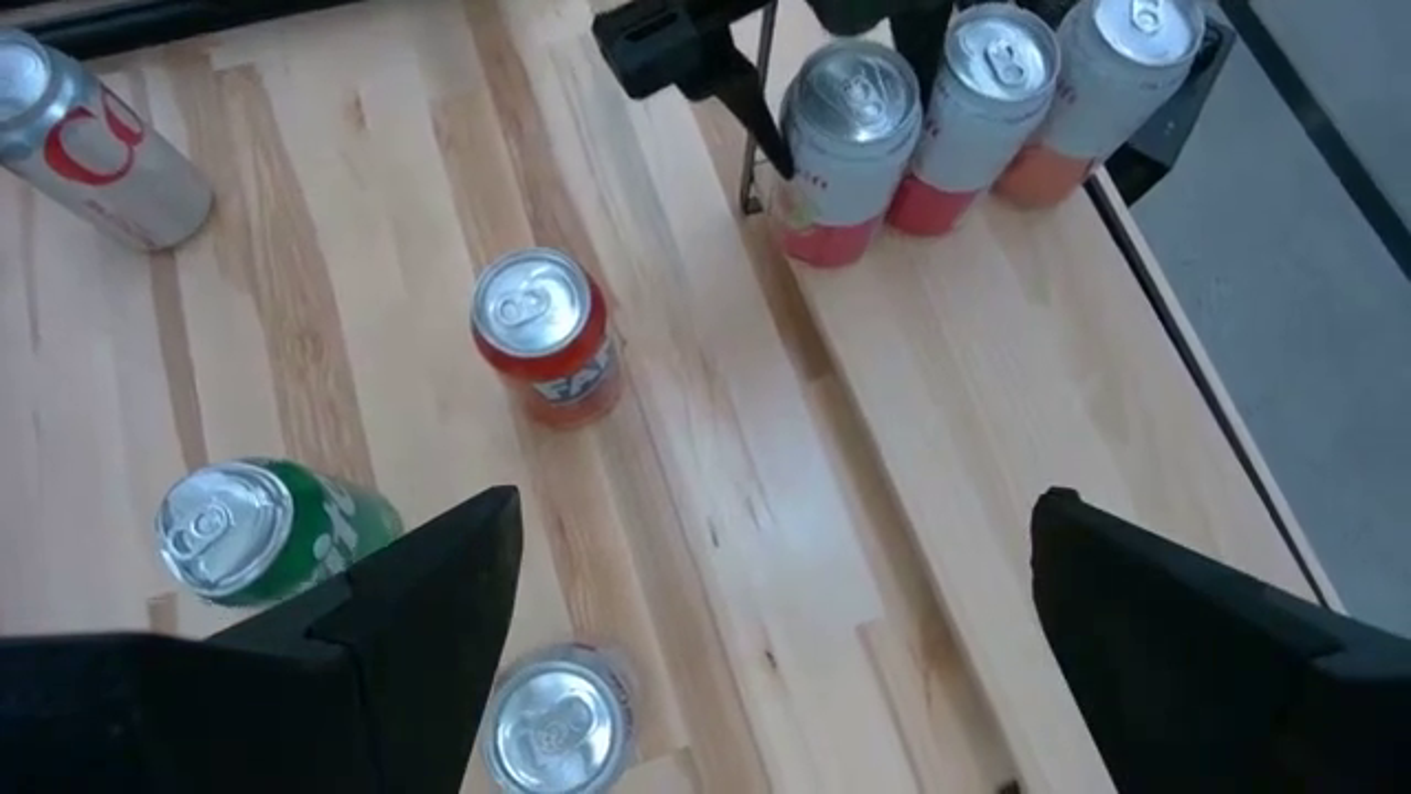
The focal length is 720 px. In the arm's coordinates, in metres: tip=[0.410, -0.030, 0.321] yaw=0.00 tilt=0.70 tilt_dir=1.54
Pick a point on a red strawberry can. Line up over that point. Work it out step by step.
Red strawberry can: at (849, 113)
Going straight down, the gripper lands at: (716, 619)
Offset right in the image ≈ 0.053 m
Offset up in the image ≈ 0.211 m
Image right, in the arm's axes = (cos(yaw), sin(yaw)) = (cos(0.00), sin(0.00)) = (1.000, 0.000)
Image up, in the arm's axes = (-sin(yaw), cos(yaw)) = (0.000, 1.000)
Move = offset right * image right + offset up * image up = 0.053 * (1.000, 0.000) + 0.211 * (0.000, 1.000) = (0.053, 0.211) m
Goal = tip + move = (0.410, -0.030) + (0.053, 0.211) = (0.463, 0.181) m
Distance to move = sqrt(0.053^2 + 0.211^2) = 0.218 m
Lined up before moving (within 0.02 m)? 0.218 >= 0.02, so no
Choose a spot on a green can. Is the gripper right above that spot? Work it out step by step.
Green can: at (267, 526)
Going straight down, the gripper lands at: (716, 619)
Offset right in the image ≈ -0.189 m
Offset up in the image ≈ 0.029 m
Image right, in the arm's axes = (cos(yaw), sin(yaw)) = (cos(0.00), sin(0.00)) = (1.000, 0.000)
Image up, in the arm's axes = (-sin(yaw), cos(yaw)) = (0.000, 1.000)
Move = offset right * image right + offset up * image up = -0.189 * (1.000, 0.000) + 0.029 * (0.000, 1.000) = (-0.189, 0.029) m
Goal = tip + move = (0.410, -0.030) + (-0.189, 0.029) = (0.221, -0.001) m
Distance to move = sqrt((-0.189)^2 + 0.029^2) = 0.191 m
Lined up (within 0.02 m)? 0.191 >= 0.02, so no
